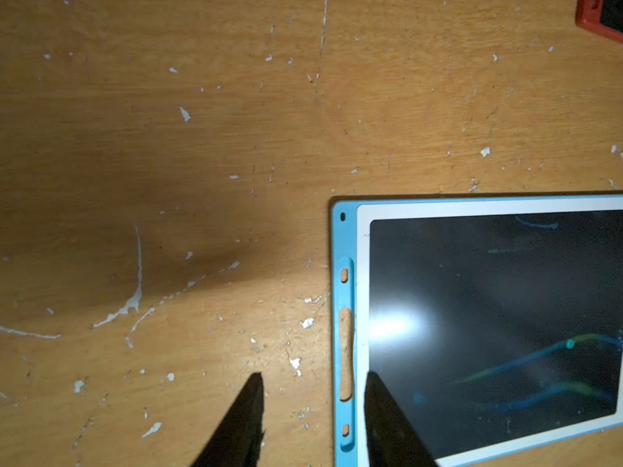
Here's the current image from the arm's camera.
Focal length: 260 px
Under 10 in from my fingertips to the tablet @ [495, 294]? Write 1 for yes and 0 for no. 1
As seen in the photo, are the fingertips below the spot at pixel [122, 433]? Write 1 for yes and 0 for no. 0
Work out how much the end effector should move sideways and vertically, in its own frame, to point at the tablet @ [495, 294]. right 5.3 in, down 1.2 in
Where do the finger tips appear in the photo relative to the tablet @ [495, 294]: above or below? below
